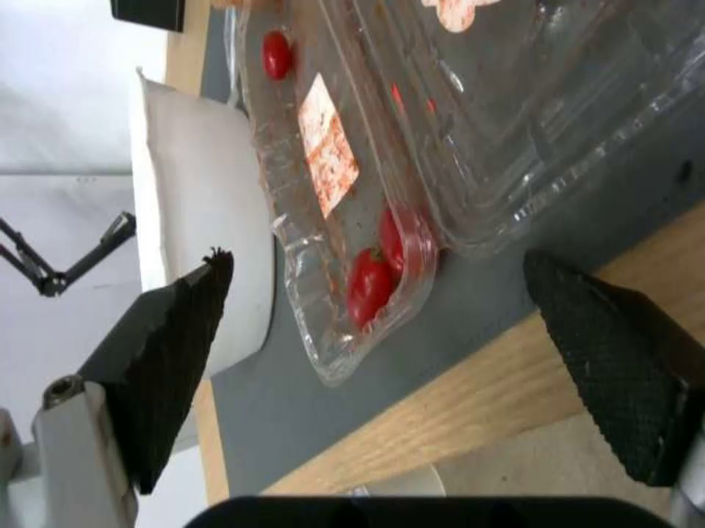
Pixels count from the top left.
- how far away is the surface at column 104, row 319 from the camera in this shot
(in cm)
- Maybe 113.2 centimetres.
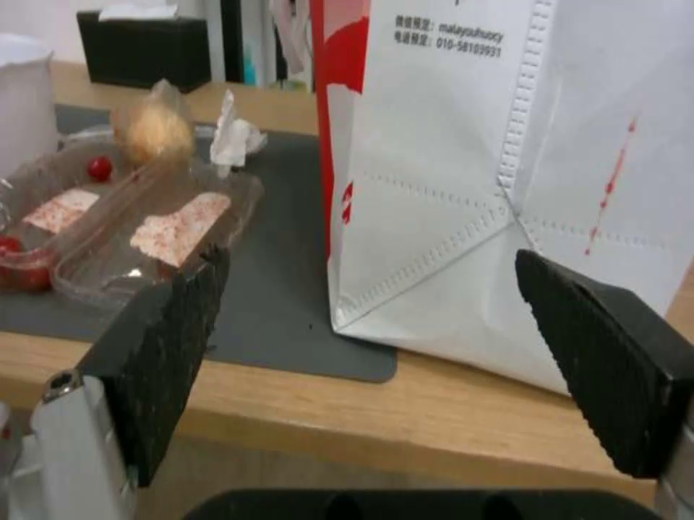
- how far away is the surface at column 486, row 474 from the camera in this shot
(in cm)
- Maybe 21.3 centimetres.
